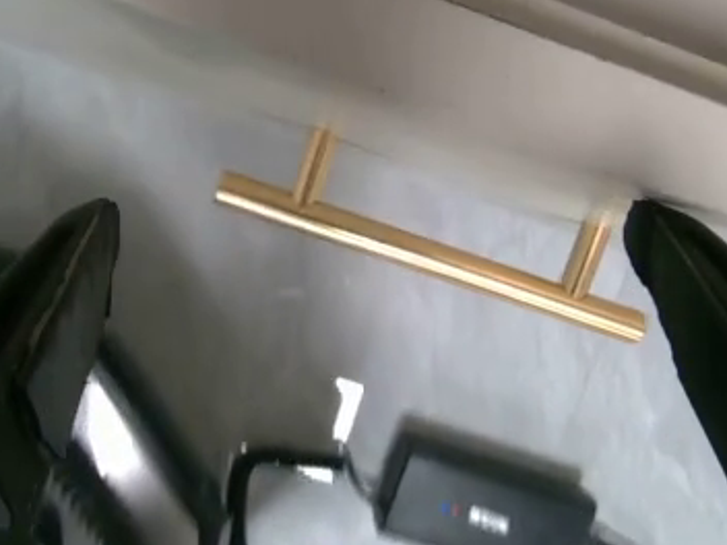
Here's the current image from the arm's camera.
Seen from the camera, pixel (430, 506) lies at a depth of 26 inches.
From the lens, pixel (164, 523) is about 17 inches away.
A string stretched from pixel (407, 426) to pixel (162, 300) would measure 11 inches.
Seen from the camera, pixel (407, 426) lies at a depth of 26 inches.
